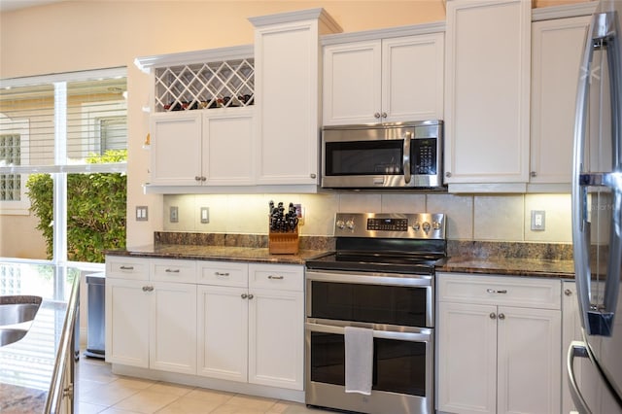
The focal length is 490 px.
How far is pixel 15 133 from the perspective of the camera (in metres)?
4.80

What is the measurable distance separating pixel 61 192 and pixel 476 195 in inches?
144

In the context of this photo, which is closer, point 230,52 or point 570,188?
point 570,188

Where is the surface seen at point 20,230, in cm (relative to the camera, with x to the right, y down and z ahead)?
(-284, 23, 480)

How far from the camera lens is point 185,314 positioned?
10.6 feet

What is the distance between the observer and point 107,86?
4383mm

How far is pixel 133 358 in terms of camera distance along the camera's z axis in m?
3.38

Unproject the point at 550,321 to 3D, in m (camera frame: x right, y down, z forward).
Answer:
(1.21, 0.58, 2.48)

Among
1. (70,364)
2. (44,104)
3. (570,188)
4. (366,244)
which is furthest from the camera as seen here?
(44,104)

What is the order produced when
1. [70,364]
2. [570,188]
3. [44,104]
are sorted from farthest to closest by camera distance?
[44,104], [570,188], [70,364]

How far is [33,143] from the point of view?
468 cm

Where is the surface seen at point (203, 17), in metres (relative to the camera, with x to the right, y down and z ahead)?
(-0.86, -1.51, 3.93)

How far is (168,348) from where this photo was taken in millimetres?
3283

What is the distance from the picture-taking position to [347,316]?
2.83 metres

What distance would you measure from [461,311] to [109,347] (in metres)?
2.42

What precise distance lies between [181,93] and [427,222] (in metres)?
2.04

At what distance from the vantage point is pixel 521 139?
278cm

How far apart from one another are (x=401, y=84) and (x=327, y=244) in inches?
47.9

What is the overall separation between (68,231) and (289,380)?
2772 mm

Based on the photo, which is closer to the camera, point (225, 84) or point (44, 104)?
point (225, 84)

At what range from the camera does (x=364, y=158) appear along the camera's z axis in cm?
310

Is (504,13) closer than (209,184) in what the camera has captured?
Yes

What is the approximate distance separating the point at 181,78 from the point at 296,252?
161cm
